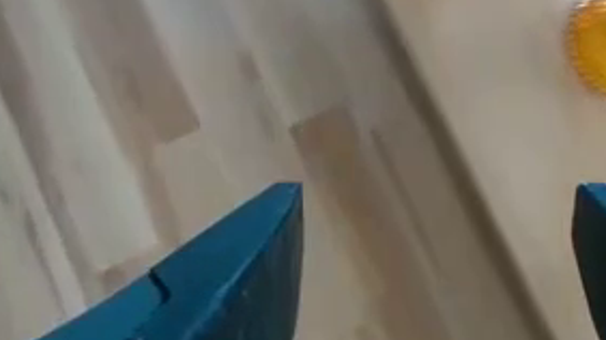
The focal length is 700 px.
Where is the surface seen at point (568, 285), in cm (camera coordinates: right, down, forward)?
(14.5, 6.3, 37.3)

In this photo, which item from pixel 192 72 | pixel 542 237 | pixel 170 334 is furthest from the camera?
pixel 192 72

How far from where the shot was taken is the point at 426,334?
403 millimetres

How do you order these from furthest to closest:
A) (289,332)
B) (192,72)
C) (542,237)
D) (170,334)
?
(192,72), (542,237), (289,332), (170,334)

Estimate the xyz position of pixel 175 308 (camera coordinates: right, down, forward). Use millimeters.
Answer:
(-12, 13, 69)

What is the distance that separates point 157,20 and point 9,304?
0.169 m

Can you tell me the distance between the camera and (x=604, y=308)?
0.301 ft

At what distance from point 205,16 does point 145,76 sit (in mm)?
51

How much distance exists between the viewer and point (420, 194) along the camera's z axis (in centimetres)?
41.8

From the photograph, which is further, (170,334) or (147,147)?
(147,147)

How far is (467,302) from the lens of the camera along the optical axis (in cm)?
41.0

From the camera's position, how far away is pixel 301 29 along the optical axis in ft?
1.391

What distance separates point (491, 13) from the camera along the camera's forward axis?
0.397m

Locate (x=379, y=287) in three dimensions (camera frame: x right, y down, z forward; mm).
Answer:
(45, 66, 404)

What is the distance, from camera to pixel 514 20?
0.399 m

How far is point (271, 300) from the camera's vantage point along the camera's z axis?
87mm

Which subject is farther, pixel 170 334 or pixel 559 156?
pixel 559 156

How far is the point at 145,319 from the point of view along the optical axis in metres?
0.068

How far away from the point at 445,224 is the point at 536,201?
59 mm

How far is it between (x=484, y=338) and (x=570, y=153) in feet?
0.388

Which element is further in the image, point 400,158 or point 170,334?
point 400,158

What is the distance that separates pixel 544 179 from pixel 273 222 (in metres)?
0.326

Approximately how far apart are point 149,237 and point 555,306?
22.0 cm
